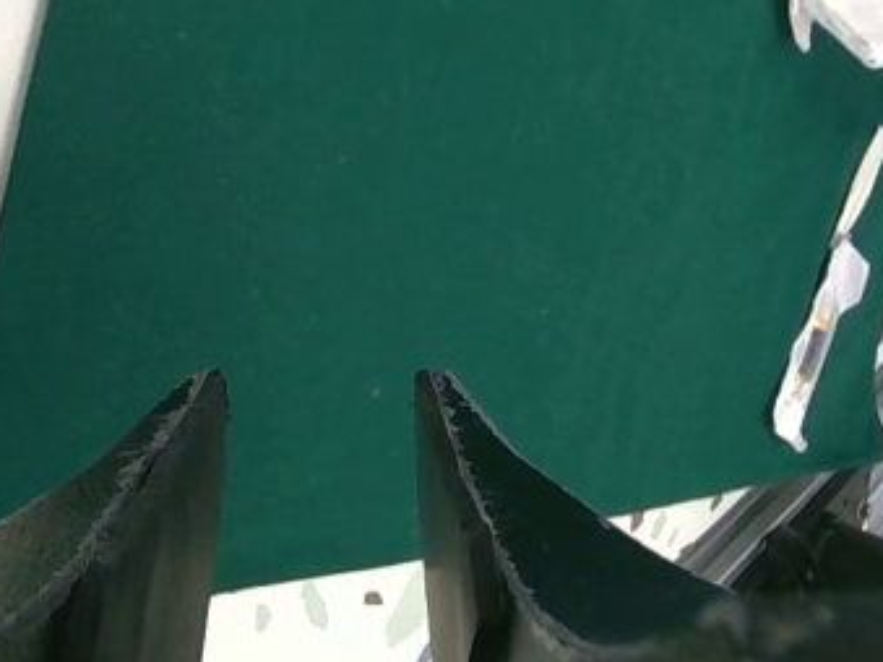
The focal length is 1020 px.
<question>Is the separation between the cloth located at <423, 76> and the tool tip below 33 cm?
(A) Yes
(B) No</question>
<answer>A</answer>
